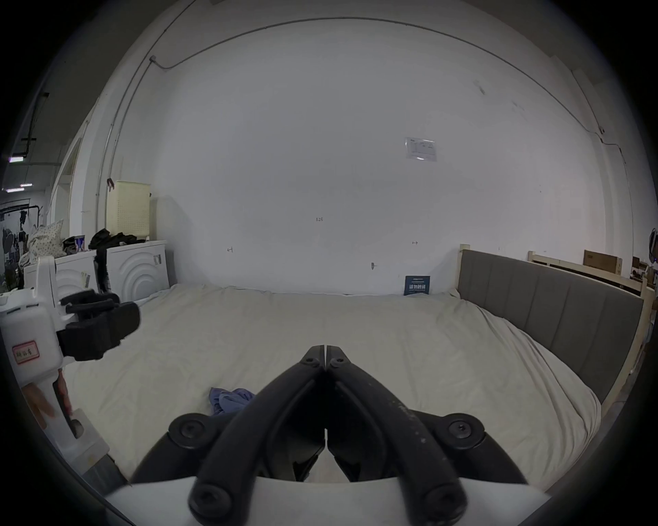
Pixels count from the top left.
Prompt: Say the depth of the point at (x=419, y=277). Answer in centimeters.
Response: About 118.6 cm.

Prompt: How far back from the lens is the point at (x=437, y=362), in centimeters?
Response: About 48.0 cm.

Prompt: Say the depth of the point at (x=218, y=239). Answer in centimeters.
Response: About 125.4 cm.

